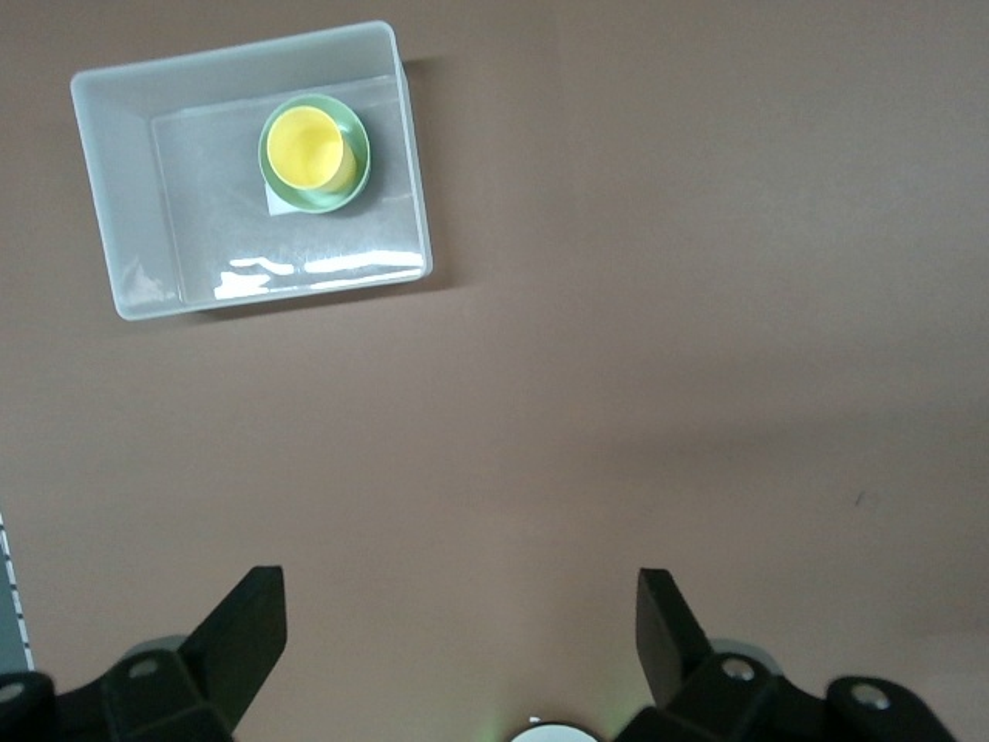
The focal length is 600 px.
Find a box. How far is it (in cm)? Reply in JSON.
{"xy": [248, 167], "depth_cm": 67.4}
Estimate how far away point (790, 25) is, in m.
0.625
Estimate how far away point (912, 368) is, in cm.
65.8
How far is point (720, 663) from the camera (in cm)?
10.7
